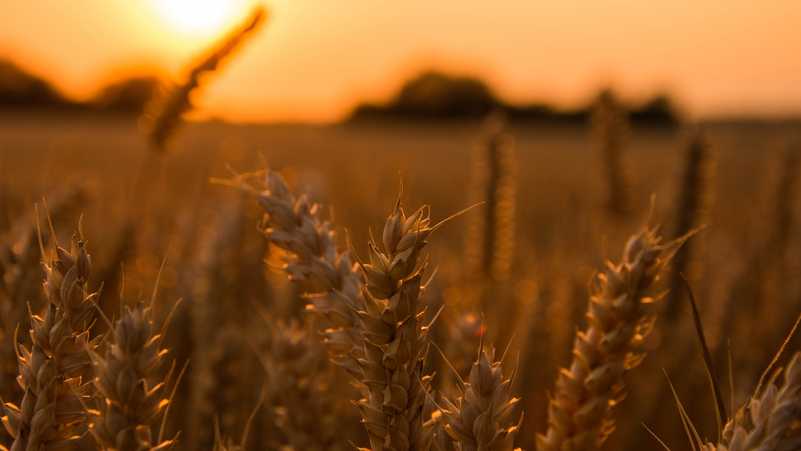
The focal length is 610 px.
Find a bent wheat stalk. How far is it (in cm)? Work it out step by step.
Position in the image: (312, 262)
Edges: (261, 171), (360, 376)
Size in pixels = √((360 − 261)² + (376 − 171)²) = 228 px
Actual size ≈ 6.3 cm
Depth = focal length × actual size / size in pixels = 610 × 6.3 / 228 = 16.9 cm
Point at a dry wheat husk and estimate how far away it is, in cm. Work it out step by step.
Position in the image: (605, 347)
Edges: (564, 449), (653, 231)
Size in pixels = √((653 − 564)² + (449 − 231)²) = 235 px
Actual size ≈ 7.1 cm
Depth = focal length × actual size / size in pixels = 610 × 7.1 / 235 = 18.4 cm
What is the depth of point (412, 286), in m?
0.149
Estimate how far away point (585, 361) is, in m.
0.185
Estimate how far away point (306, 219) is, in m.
0.170
